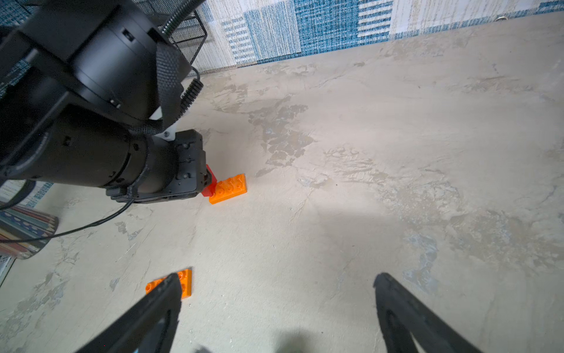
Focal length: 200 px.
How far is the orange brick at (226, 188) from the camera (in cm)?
33.9
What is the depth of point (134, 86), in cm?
13.0
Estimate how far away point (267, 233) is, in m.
0.281
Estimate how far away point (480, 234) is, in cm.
21.6
